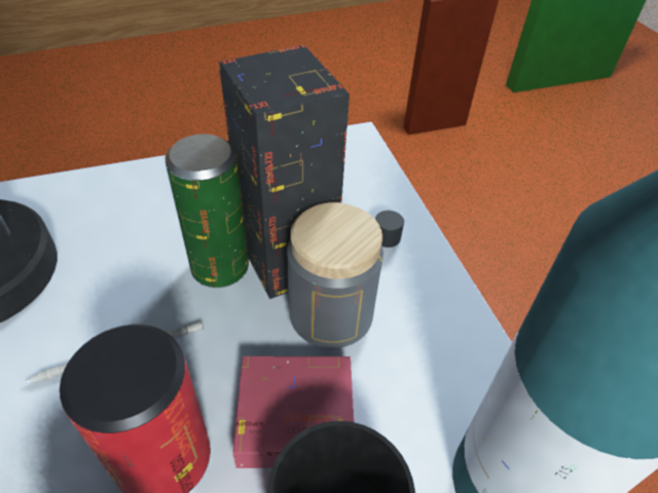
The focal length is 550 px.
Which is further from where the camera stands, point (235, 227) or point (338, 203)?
point (235, 227)

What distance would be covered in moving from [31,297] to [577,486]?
1.409 ft

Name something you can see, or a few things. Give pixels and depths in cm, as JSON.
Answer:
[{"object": "jar", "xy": [333, 273], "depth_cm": 37.8}, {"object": "can", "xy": [209, 207], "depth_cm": 41.3}, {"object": "box", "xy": [287, 403], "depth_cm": 38.8}]

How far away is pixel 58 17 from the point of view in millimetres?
2342

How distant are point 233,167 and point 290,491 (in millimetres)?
231

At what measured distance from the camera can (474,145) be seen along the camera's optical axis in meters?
2.047

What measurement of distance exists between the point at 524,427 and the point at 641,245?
120mm

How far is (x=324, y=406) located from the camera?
15.25 inches

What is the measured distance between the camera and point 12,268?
1.480 ft

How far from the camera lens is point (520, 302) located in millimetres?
1551

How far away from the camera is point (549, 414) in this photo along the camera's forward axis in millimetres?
248

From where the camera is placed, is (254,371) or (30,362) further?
(30,362)

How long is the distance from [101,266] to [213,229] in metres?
0.141

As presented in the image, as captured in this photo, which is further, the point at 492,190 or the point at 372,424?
the point at 492,190

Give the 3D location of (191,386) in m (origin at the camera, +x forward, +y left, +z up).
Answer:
(0.321, 0.081, -0.083)

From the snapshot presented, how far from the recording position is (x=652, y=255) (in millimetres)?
185

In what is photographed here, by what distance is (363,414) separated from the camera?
0.412 metres

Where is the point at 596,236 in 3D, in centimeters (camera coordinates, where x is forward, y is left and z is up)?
(20.6, -10.1, 0.4)
